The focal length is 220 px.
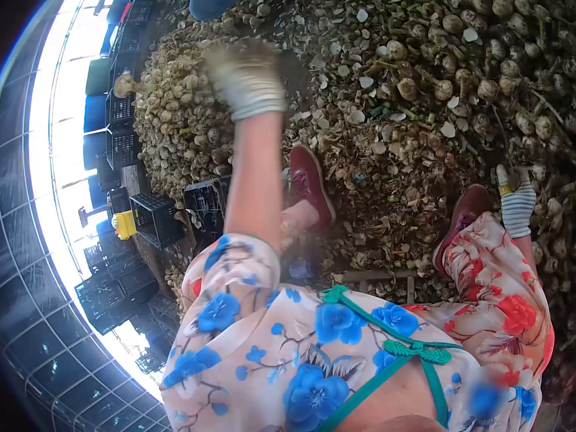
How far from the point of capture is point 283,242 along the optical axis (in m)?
0.482

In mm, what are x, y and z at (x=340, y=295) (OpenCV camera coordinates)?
(55, 86, 223)

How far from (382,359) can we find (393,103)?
555 millimetres

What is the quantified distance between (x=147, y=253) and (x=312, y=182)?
8.317ft

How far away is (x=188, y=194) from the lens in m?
0.799

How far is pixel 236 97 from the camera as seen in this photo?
0.834ft

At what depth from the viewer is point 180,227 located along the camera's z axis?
1594mm

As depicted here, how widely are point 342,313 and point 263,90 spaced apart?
0.952ft

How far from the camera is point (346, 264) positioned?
2.268ft

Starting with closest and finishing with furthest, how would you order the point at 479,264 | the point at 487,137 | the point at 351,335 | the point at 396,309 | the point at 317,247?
the point at 351,335 → the point at 396,309 → the point at 479,264 → the point at 487,137 → the point at 317,247

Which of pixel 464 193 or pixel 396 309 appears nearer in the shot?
pixel 396 309

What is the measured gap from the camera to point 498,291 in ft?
0.520

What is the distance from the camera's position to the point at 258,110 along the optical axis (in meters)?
0.275

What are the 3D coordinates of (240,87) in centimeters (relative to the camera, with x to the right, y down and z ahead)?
(-6.5, -16.3, 24.5)

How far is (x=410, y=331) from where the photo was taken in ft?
0.581

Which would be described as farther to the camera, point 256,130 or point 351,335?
point 256,130

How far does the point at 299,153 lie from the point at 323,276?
1.347 feet

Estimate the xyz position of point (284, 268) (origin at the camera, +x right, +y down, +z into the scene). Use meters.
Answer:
(-0.013, 0.187, 0.775)

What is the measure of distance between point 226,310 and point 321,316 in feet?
0.297

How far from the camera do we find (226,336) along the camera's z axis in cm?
15.6

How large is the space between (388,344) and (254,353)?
0.121 m

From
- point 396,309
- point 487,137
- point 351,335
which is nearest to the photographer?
point 351,335

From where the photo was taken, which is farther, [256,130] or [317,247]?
[317,247]
